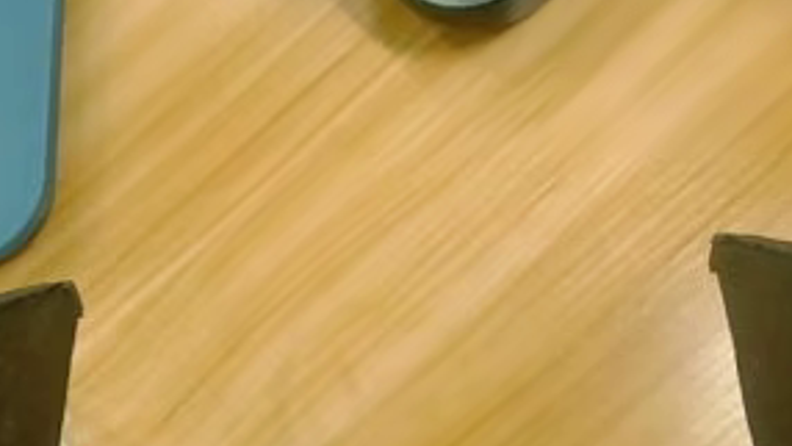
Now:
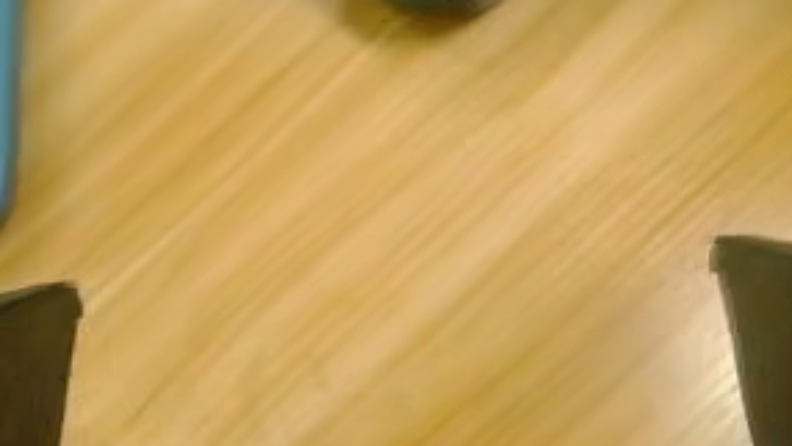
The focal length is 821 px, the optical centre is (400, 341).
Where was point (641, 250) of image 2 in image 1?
[671, 260]
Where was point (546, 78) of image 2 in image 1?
[578, 89]
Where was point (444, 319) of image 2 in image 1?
[474, 327]
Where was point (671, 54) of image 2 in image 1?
[703, 66]
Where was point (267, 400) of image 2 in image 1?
[297, 404]
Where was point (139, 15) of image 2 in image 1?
[176, 23]
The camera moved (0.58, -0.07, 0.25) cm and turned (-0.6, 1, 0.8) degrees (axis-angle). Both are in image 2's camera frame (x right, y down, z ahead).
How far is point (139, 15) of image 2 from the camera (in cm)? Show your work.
Match in image 1: (176, 23)
Lens distortion: small
Corrected for the turn = (176, 23) rotated by (0.6, -1, -0.8) degrees = (155, 15)
Parallax in x = 155 - 139 = 16 px
Pixels from centre = 155 - 400 = -245 px
Depth = (focal length · move right - pixels from centre · move ahead) / parallax = (821 · 0.58 - (-245) · 0.25) / 16 = (476.18 - (-61.25)) / 16 = 537.43 / 16 = 33.6 cm
